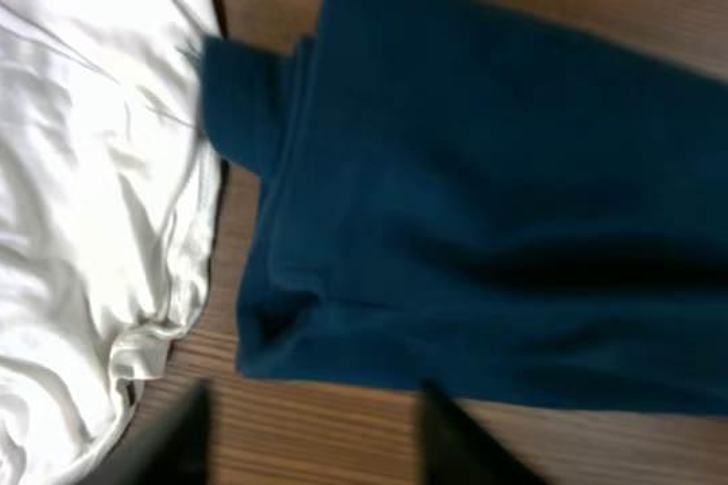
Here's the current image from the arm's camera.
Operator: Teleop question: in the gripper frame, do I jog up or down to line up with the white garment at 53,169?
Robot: up
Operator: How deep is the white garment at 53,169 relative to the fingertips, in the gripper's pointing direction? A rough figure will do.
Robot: 3 in
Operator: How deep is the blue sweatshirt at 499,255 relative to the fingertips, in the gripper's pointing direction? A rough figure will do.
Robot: 4 in
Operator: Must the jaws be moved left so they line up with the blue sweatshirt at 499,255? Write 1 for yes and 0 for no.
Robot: 0
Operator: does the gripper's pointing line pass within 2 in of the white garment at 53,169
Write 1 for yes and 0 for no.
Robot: 0
